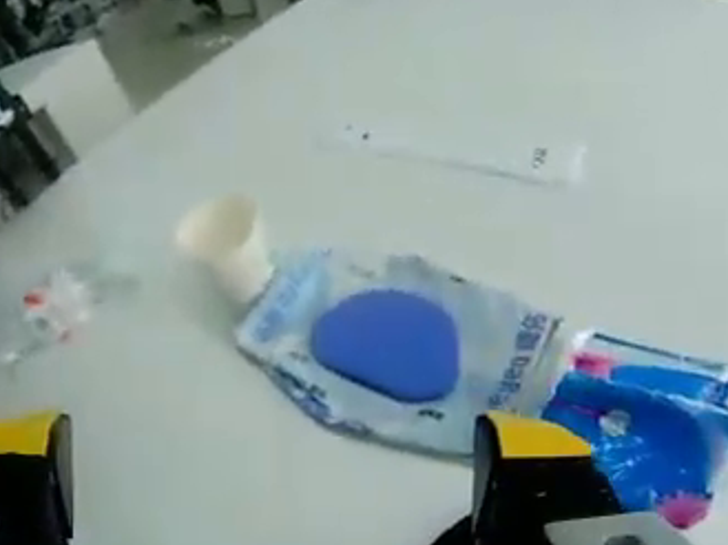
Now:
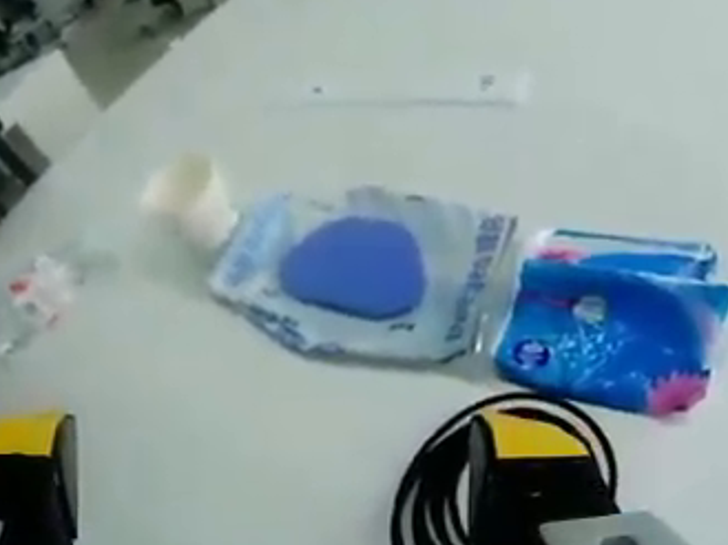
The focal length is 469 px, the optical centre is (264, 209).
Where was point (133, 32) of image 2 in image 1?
[171, 28]
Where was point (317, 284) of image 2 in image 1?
[348, 355]
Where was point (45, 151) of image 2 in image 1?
[71, 144]
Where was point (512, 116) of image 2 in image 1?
[562, 200]
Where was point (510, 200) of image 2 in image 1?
[552, 294]
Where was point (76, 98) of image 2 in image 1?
[108, 92]
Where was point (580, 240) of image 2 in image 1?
[615, 347]
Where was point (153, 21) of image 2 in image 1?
[192, 19]
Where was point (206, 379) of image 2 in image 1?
[222, 434]
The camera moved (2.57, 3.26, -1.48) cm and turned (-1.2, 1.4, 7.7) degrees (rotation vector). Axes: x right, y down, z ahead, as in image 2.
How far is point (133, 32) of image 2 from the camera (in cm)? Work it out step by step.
In image 1: (171, 28)
Lens distortion: too large to triangulate
Estimated depth ≈ 482.6 cm
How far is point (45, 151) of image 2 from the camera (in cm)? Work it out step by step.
In image 1: (71, 144)
Lens distortion: too large to triangulate
Estimated depth ≈ 205.6 cm
